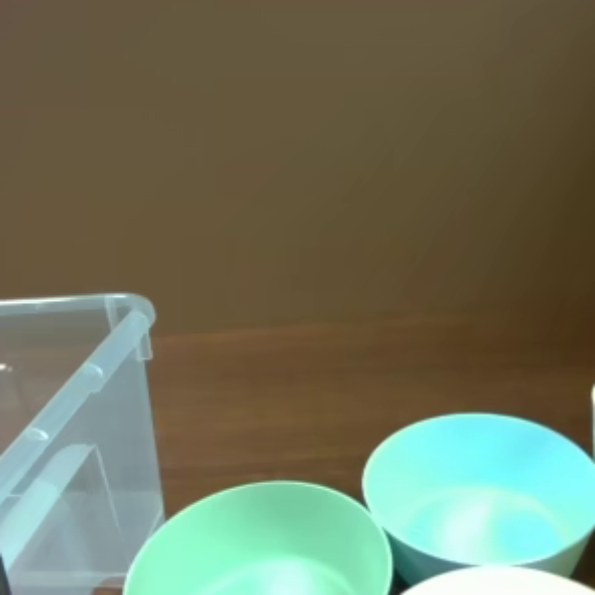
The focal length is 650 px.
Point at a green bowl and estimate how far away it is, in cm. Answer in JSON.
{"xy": [260, 573], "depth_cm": 34.1}
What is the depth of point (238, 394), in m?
0.522
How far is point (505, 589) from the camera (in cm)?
27.3
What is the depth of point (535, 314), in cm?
60.9
